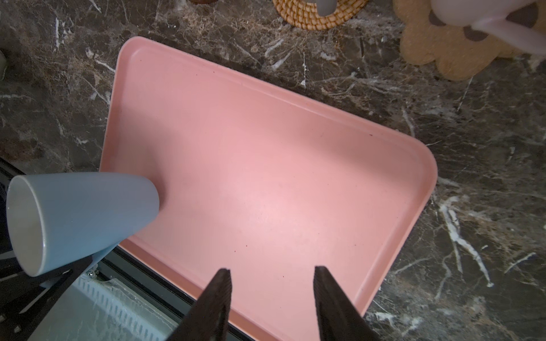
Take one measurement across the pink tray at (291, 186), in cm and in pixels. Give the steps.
True span ≈ 38.4 cm
Edges: (103, 150), (393, 260)
Apparent span = √((393 − 103)² + (260 − 150)²) = 310 px
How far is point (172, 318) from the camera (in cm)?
28.5
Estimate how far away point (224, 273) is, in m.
0.088
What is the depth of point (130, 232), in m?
0.232
